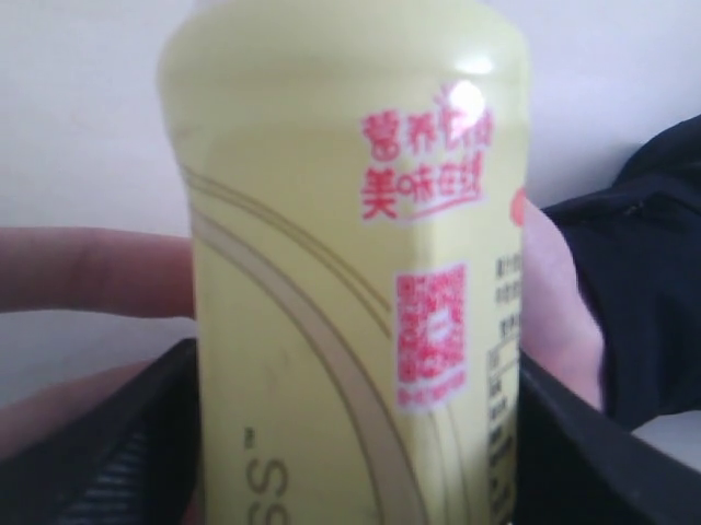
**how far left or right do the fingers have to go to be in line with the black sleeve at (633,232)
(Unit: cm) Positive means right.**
9.5

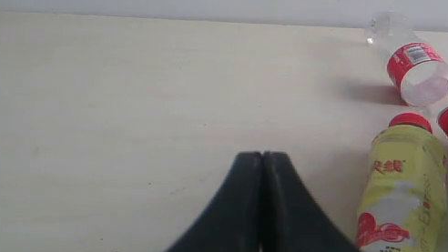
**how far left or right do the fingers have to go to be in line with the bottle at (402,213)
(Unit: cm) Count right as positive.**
9.3

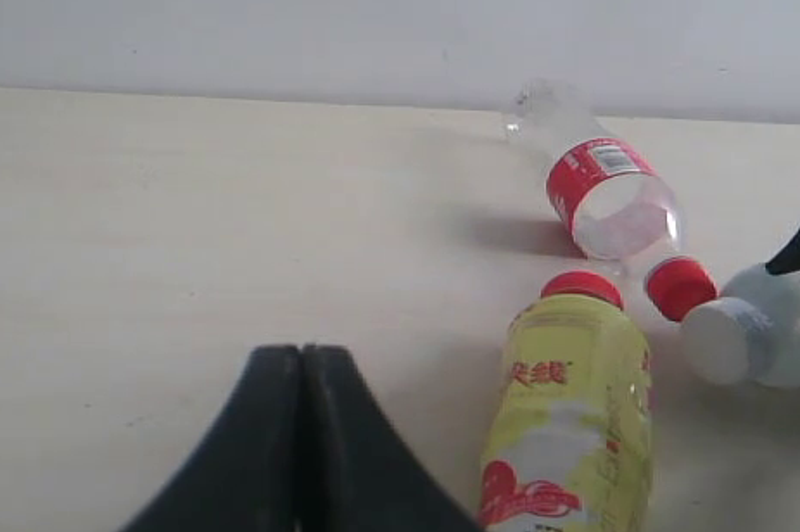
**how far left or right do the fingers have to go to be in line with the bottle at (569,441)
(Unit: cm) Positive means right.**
9.6

